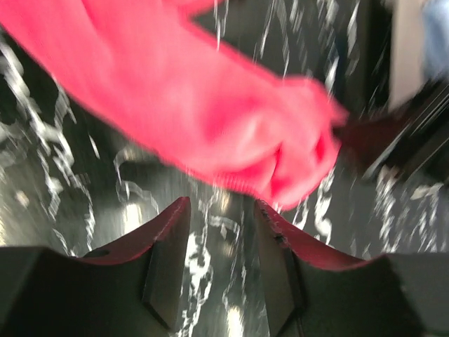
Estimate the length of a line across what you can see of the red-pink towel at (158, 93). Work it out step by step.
True size ~ 11.1 cm
Opposite edges: (130, 137), (201, 29)
Size in the image = sqrt((201 - 130)**2 + (137 - 29)**2) = 129 px
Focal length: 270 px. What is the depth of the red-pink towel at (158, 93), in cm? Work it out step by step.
Distance from the camera = focal length * true size / size in the image = 270 * 11.1 / 129 = 23.2 cm
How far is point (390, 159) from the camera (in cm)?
24.2
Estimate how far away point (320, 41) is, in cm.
30.0
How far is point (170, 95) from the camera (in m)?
0.216
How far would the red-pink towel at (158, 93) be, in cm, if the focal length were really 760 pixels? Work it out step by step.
Distance from the camera = focal length * true size / size in the image = 760 * 11.1 / 129 = 65.4 cm
